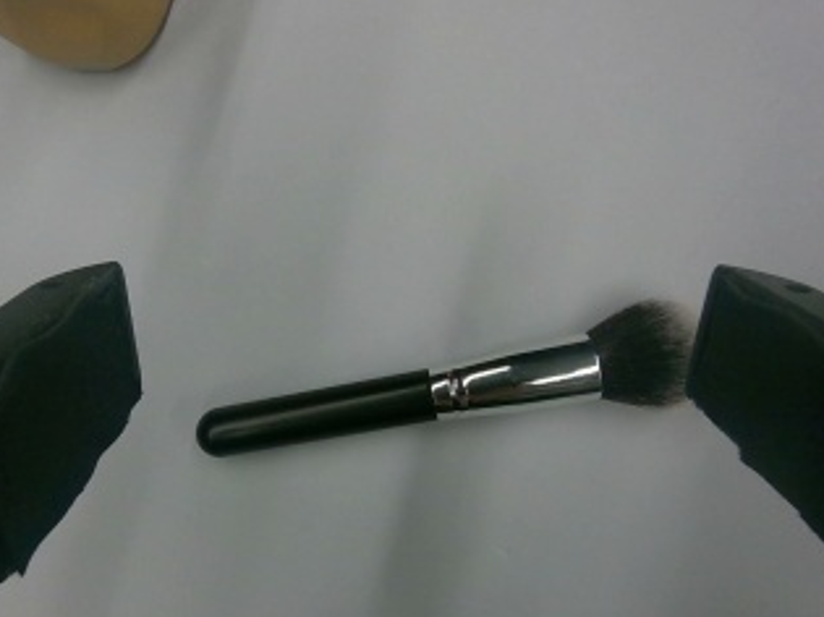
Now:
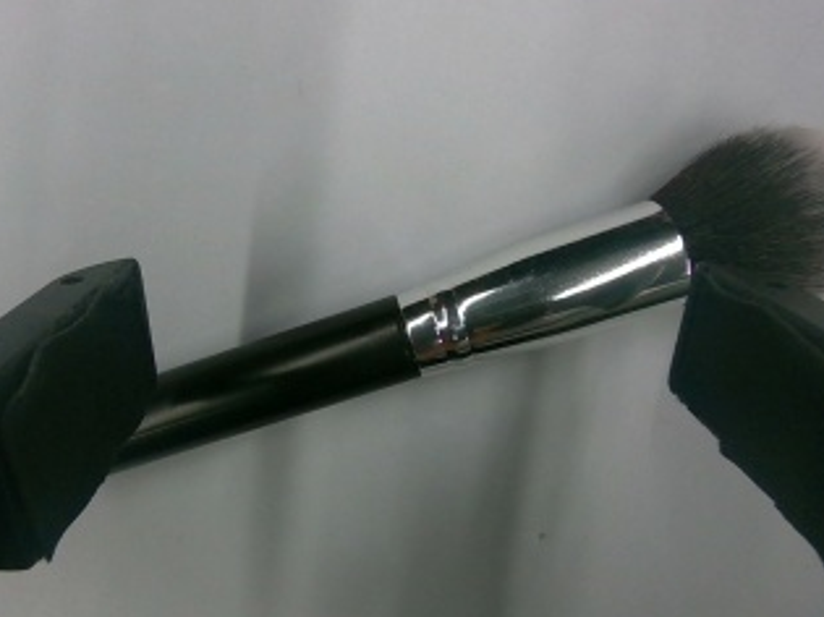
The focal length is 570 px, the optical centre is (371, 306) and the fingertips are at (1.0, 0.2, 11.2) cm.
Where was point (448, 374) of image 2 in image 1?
[455, 427]
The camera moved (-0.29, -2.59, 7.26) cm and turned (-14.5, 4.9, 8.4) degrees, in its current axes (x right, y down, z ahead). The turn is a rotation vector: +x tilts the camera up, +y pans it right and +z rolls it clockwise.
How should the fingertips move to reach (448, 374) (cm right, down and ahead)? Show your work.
Match in image 1: (455, 427)
Lens distortion: small
Corrected for the turn = (455, 427) rotated by (14.5, -4.9, -8.4) degrees = (410, 271)
Parallax in y = 271 - 374 = -103 px
Pixels from centre = 271 - 306 = -35 px
Depth = (focal length * move down - pixels from centre * move ahead) / parallax = (570 * (-2.59) - (-35) * 7.26) / (-103) = (-1476.3 - (-254.1)) / (-103) = -1222.2 / (-103) = 11.9 cm
Right of the camera = (x - centre x) * depth / focal length = (448 - 371) * 11.9 / 570 = 1.6 cm
Down from the camera = (y - centre y) * depth / focal length = (374 - 306) * 11.9 / 570 = 1.4 cm
From the fingertips = (right, down, depth) - fingertips = (1.6, 1.4, 11.9) - (1.0, 0.2, 11.2) = (0.6, 1.2, 0.7) cm
Would the fingertips close on that exact spot? maybe
